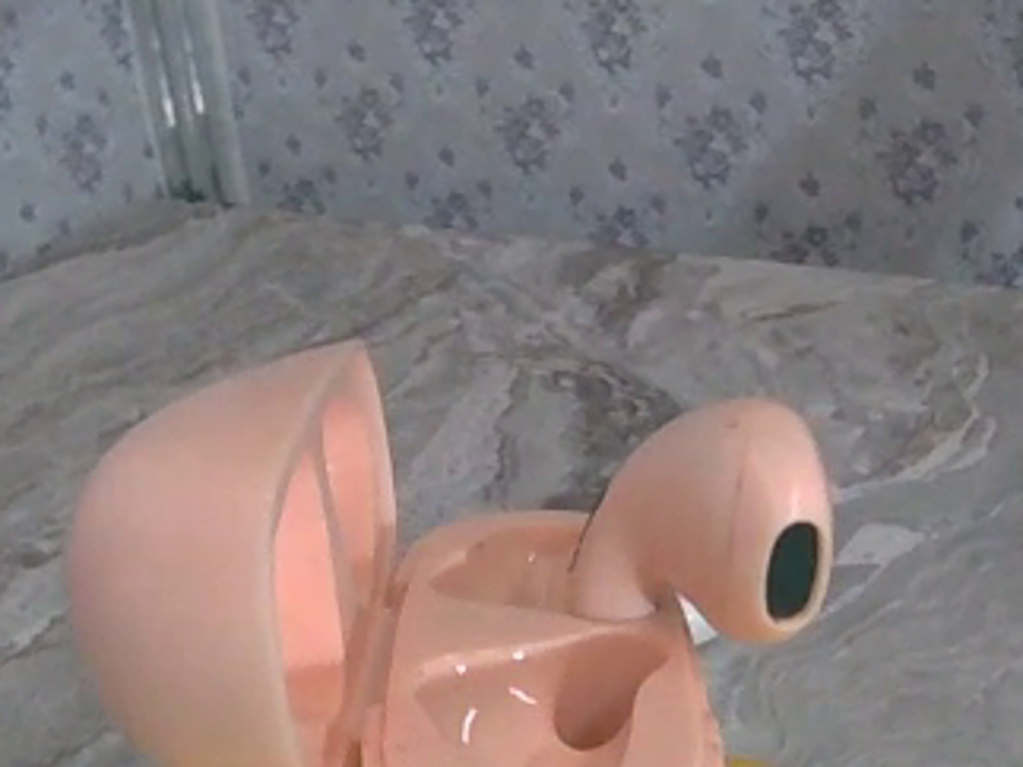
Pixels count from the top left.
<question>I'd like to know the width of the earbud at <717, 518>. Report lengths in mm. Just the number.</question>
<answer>14</answer>
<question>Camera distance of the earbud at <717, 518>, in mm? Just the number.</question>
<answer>74</answer>
